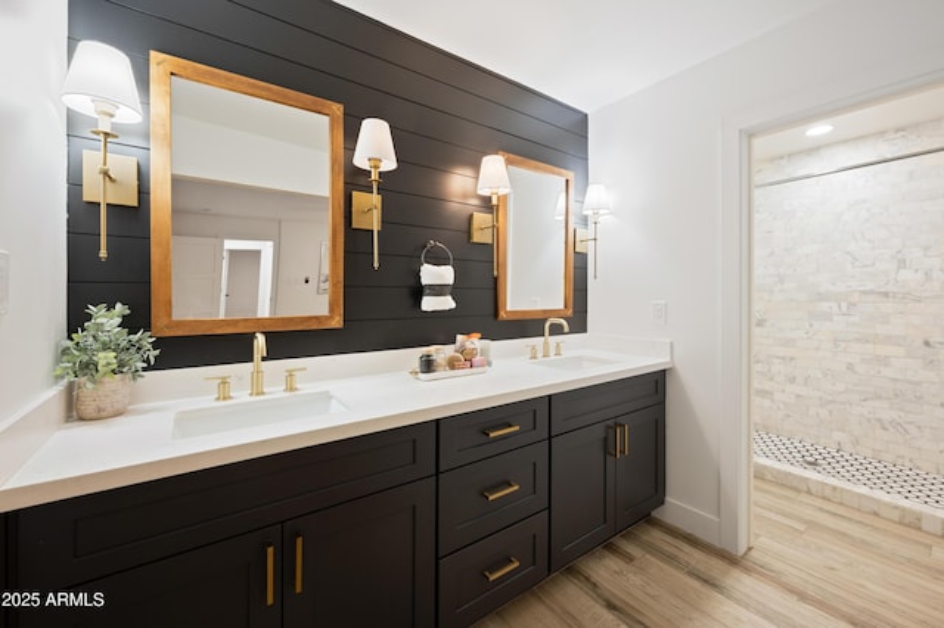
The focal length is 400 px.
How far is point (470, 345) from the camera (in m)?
1.909
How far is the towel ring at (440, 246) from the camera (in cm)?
196.5
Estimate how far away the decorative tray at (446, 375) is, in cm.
176.3
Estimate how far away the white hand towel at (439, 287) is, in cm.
187.1
